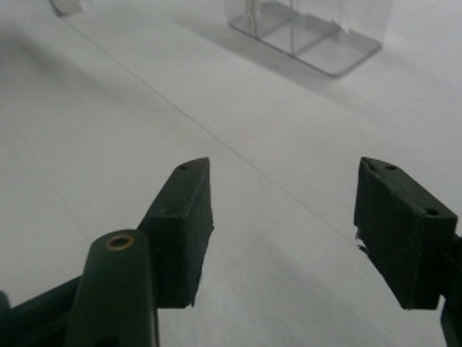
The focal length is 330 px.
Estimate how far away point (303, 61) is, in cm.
25.1
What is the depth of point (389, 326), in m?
0.132
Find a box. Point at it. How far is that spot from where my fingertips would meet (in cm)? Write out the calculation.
Where the fingertips would meet: at (280, 184), depth ≈ 11.2 cm
Box: at (313, 22), depth ≈ 21.4 cm
Ahead = object depth - fingertip depth = 21.4 - 11.2 = 10.2 cm
Right of the fingertips ≈ 3.0 cm
Down from the fingertips ≈ -10.0 cm
Distance = √(ahead² + right² + down²) = √(10.2² + 3.0² + (-10.0)²) = 14.6 cm
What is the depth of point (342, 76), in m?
0.235
